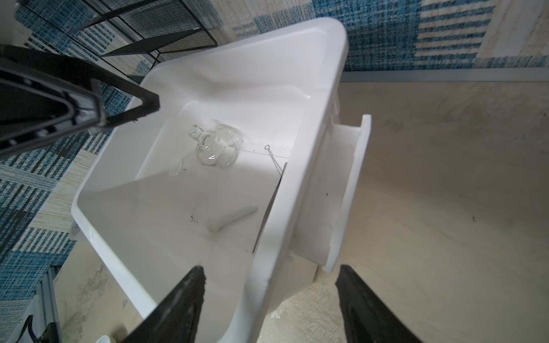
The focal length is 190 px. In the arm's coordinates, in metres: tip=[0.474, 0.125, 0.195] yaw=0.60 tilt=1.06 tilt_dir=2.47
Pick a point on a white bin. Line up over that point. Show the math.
White bin: at (260, 85)
Spot straight below the gripper: (271, 279)
Error right in the image ≈ -0.032 m
Error up in the image ≈ 0.196 m
Image right, in the arm's axes = (cos(yaw), sin(yaw)) = (cos(0.60), sin(0.60)) = (0.825, 0.565)
Image up, in the arm's axes = (-sin(yaw), cos(yaw)) = (-0.565, 0.825)
Move = error right × image right + error up × image up = -0.032 × (0.825, 0.565) + 0.196 × (-0.565, 0.825) = (-0.137, 0.144) m
Goal = tip + move = (0.474, 0.125) + (-0.137, 0.144) = (0.337, 0.269) m
Length of the move = √((-0.137)² + 0.144²) = 0.199 m
Lined up to begin with (within 0.02 m)? 0.199 ≥ 0.02, so no
